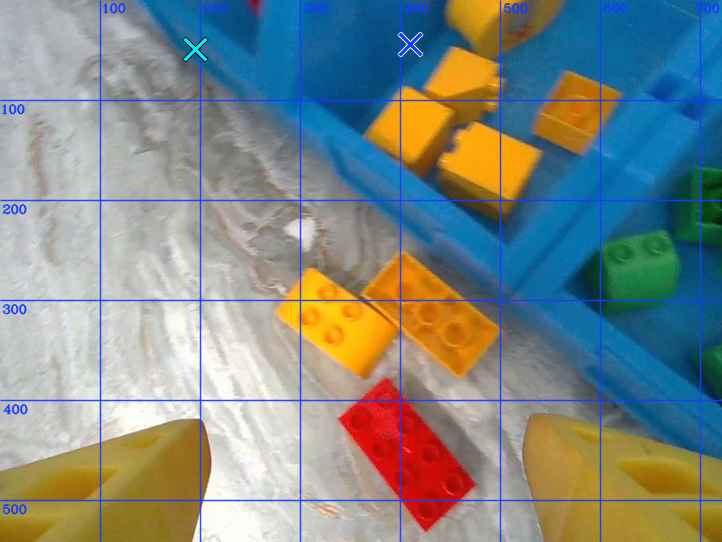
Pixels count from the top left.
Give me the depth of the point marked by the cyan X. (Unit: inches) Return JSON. {"value_in": 10.5}
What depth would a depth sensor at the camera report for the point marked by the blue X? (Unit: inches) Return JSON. {"value_in": 10.4}
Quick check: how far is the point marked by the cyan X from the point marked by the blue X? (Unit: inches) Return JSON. {"value_in": 5.1}
